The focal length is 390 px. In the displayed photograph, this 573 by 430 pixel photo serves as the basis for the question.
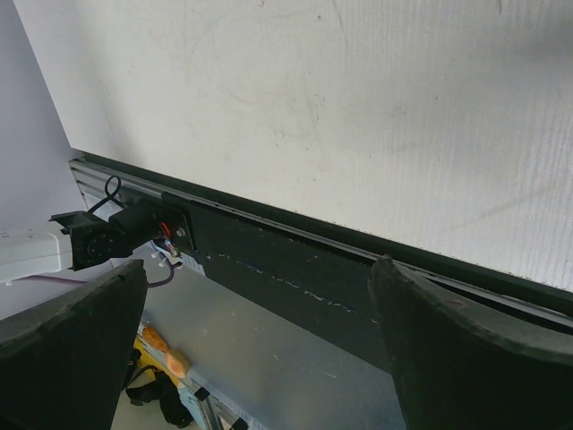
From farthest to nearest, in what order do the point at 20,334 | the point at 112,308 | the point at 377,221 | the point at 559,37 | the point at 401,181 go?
the point at 377,221
the point at 401,181
the point at 559,37
the point at 112,308
the point at 20,334

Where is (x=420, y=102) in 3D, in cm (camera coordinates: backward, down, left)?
(-26.5, -7.5, -8.9)

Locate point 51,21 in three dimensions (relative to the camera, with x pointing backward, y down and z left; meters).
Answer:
(-0.558, -0.291, 0.355)

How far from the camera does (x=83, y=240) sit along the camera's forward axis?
20.03 inches

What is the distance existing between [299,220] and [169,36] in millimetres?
237

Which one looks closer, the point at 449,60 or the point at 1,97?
the point at 449,60

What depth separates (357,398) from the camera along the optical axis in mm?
469

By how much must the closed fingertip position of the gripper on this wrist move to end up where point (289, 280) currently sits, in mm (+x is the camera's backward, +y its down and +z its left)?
(-303, 58, -14)

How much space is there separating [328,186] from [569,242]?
0.176 metres

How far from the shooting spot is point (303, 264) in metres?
0.422

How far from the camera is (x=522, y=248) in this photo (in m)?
0.266

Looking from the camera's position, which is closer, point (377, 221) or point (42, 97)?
point (377, 221)

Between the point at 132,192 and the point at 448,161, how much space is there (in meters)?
0.513

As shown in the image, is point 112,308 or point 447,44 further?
point 447,44

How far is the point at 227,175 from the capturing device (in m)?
0.439

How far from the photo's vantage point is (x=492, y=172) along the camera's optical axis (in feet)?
0.841

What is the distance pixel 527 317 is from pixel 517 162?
0.383ft

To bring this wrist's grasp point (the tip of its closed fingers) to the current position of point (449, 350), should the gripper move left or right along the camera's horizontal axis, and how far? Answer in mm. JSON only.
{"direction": "right", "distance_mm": 48}

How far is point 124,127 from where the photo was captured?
549 millimetres

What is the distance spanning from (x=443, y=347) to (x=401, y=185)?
0.731 feet

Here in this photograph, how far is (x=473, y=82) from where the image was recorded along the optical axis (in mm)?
241

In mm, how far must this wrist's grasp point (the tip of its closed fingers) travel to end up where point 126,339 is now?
53

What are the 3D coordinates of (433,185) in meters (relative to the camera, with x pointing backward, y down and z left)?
(-0.286, -0.021, -0.106)

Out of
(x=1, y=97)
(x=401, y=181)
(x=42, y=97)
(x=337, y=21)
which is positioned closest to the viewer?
(x=337, y=21)

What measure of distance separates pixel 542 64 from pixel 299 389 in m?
0.489

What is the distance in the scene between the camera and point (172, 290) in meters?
0.710

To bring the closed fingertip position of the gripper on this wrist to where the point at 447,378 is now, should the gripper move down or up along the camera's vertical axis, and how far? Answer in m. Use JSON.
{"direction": "down", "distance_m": 0.019}
